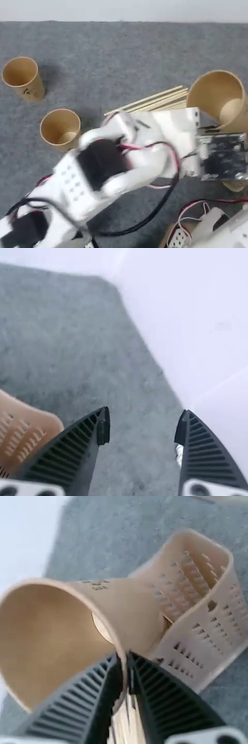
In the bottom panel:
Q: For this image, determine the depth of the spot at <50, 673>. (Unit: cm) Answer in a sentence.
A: Relative to the camera, the spot at <50, 673> sits at a depth of 17.6 cm.
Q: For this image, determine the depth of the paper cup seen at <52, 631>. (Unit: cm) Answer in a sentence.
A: Relative to the camera, the paper cup seen at <52, 631> sits at a depth of 18.3 cm.
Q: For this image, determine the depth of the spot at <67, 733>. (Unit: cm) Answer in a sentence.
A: Relative to the camera, the spot at <67, 733> sits at a depth of 8.4 cm.
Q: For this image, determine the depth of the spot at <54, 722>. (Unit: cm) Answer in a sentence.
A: Relative to the camera, the spot at <54, 722> sits at a depth of 8.8 cm.
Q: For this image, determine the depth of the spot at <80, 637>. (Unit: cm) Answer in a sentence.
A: Relative to the camera, the spot at <80, 637> sits at a depth of 19.5 cm.
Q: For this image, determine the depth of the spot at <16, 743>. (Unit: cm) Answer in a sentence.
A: Relative to the camera, the spot at <16, 743> sits at a depth of 7.7 cm.
